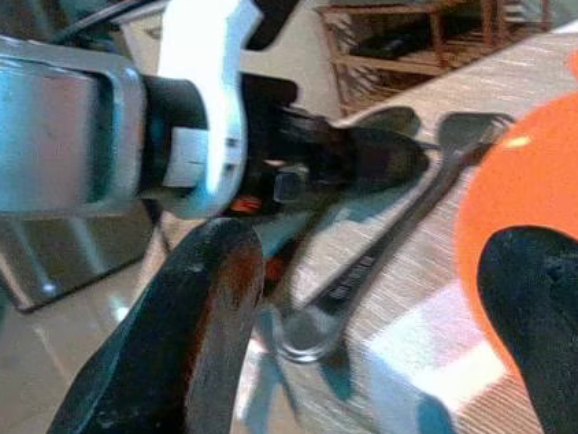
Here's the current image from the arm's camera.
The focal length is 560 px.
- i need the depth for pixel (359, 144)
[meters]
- About 0.243 meters.
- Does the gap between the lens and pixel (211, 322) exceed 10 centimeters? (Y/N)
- N.
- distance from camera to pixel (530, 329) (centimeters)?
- About 8.2 centimeters.
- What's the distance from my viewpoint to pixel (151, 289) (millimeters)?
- About 83 millimeters.
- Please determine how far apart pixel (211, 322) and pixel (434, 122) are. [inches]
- About 10.7 inches.
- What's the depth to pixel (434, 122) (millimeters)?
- About 318 millimeters.
